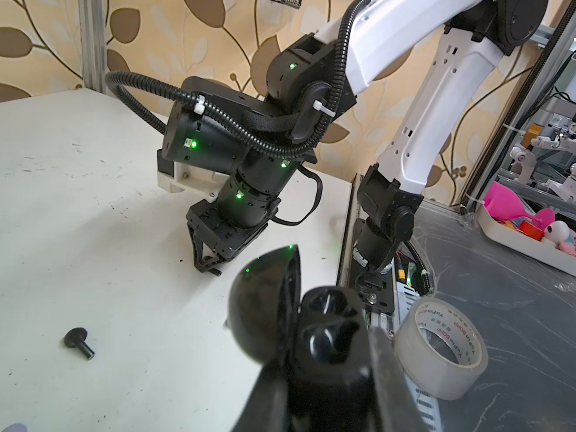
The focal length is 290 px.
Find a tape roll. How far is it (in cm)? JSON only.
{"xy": [444, 377], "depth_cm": 31.6}
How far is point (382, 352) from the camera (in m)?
0.080
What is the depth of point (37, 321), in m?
0.278
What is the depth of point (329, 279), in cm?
43.4
